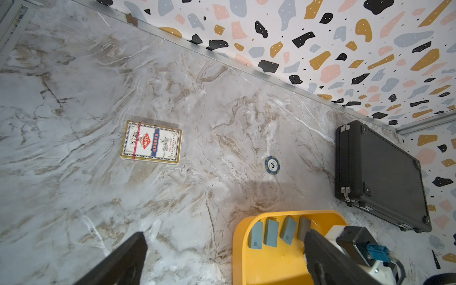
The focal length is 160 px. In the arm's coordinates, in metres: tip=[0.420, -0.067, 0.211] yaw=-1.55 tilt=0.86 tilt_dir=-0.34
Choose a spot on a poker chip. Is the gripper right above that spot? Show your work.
Poker chip: at (271, 162)
Spot straight below the gripper: (180, 217)
Gap right in the image ≈ 0.190 m
Gap up in the image ≈ 0.104 m
Image right, in the arm's axes = (cos(yaw), sin(yaw)) = (cos(-1.55), sin(-1.55)) = (0.021, -1.000)
Image up, in the arm's axes = (-sin(yaw), cos(yaw)) = (1.000, 0.021)
Move = gap right × image right + gap up × image up = 0.190 × (0.021, -1.000) + 0.104 × (1.000, 0.021) = (0.108, -0.188) m
New position = tip + move = (0.420, -0.067) + (0.108, -0.188) = (0.528, -0.255) m
Distance to move = √(0.108² + (-0.188)²) = 0.217 m
Lined up (within 0.02 m)? 0.217 ≥ 0.02, so no
